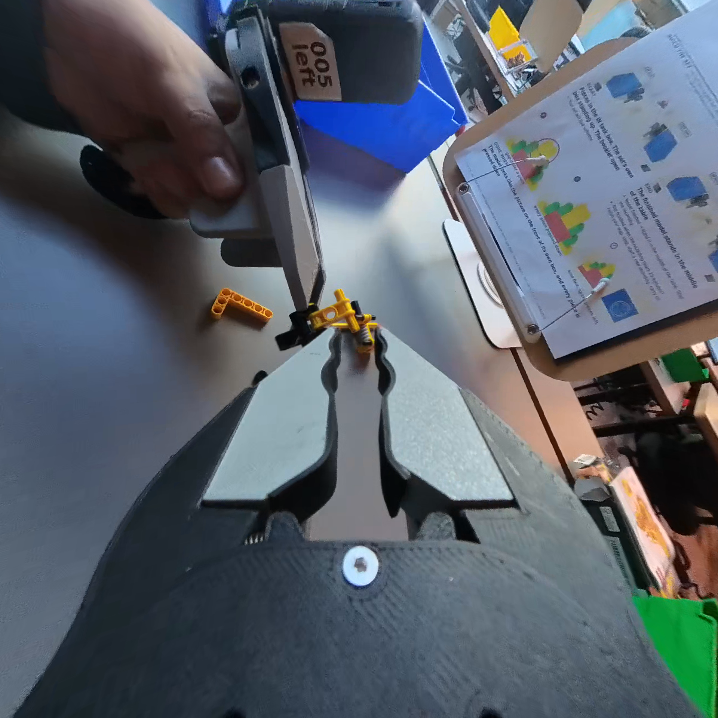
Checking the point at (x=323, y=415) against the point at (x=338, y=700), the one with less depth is the point at (x=338, y=700).
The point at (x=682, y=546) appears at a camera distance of 2.456m.
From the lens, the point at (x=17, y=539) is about 0.127m away.
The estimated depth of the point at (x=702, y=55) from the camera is 0.308m.
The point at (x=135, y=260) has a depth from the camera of 0.194m.
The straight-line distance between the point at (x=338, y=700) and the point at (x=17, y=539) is 0.172m.
